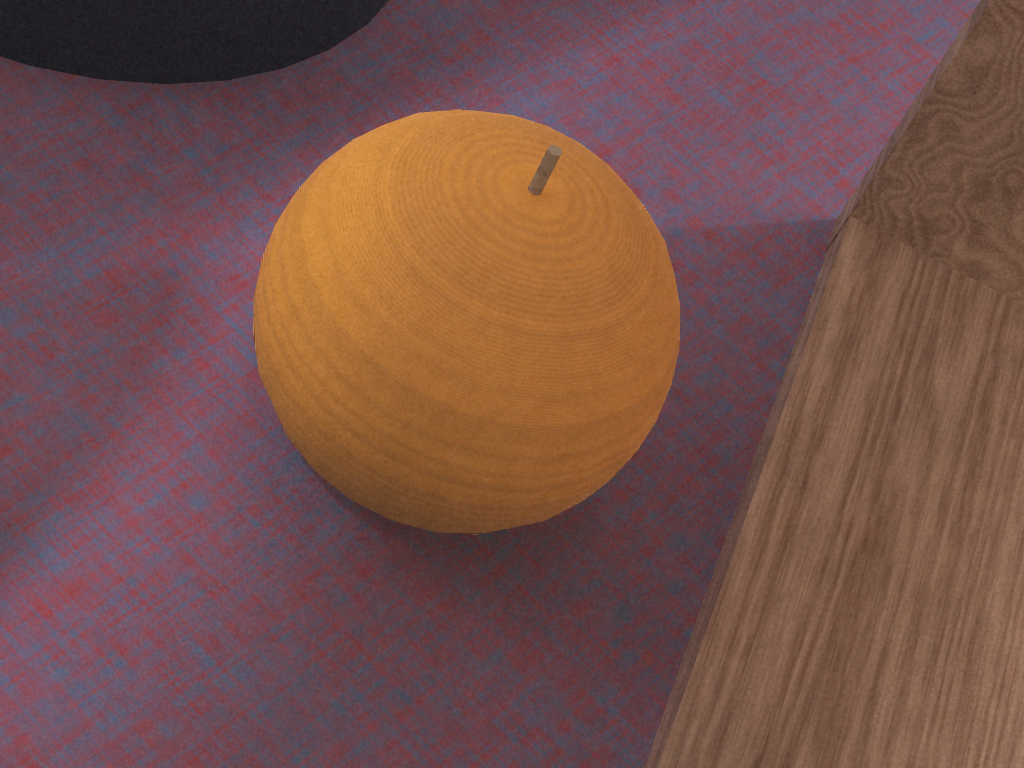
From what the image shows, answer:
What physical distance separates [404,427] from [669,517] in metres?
0.088

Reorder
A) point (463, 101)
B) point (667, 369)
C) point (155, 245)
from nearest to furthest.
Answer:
1. point (667, 369)
2. point (155, 245)
3. point (463, 101)

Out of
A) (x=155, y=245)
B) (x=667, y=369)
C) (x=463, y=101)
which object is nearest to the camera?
(x=667, y=369)

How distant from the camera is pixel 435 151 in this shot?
0.415m

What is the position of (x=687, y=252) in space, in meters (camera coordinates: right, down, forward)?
(0.039, -0.029, 0.526)

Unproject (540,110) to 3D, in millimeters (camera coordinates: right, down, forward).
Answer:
(6, -62, 539)

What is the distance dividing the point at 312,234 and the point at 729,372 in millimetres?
126

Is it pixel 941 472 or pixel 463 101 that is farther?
pixel 463 101

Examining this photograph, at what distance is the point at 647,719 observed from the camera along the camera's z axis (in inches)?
17.39

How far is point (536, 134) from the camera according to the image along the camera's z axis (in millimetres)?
426

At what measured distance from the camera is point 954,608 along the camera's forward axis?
46.9cm

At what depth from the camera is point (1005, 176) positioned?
51.4cm

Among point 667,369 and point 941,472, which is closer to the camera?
point 667,369

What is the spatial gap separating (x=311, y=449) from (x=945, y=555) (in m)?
0.137

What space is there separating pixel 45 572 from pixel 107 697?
27 mm

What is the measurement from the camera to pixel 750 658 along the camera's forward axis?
44.3 centimetres

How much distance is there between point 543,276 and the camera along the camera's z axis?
1.325 ft

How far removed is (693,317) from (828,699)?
0.104 meters

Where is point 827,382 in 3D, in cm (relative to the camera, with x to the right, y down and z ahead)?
(6.6, 0.0, 49.8)

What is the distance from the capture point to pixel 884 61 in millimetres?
596

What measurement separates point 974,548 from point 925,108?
9.7 centimetres

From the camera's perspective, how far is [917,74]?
0.598 metres

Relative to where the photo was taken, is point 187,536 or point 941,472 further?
point 941,472
